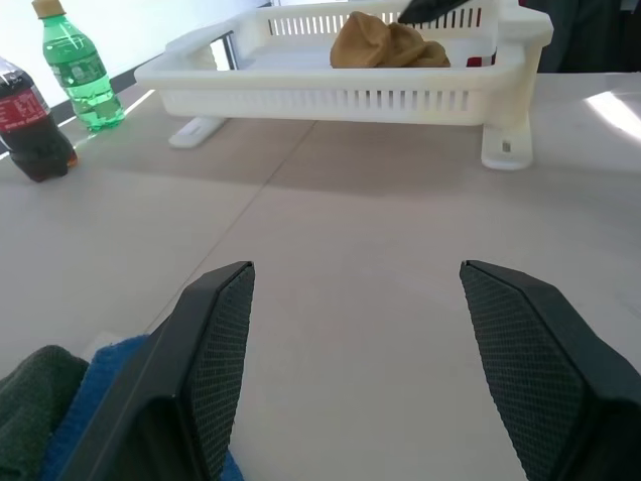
Pixel (380, 47) is how far from pixel (63, 192)?
A) 776 mm
B) 186 mm
C) 380 mm
C

Which has the larger depth value, pixel (67, 434) or pixel (380, 47)?
A) pixel (380, 47)
B) pixel (67, 434)
A

What depth does the camera see pixel (370, 65) at?
A) 521 mm
B) 372 mm
B

Estimate depth: pixel (212, 316).
A) 70 mm
B) 133 mm
C) 477 mm
D) 252 mm
A

In three-dimensional space, how far apart are pixel (212, 316) and pixel (46, 436)?
A) 403 mm
B) 194 mm
C) 93 mm
B

Give me the range from the camera to pixel (63, 192).
A) 712 mm
B) 450 mm
B

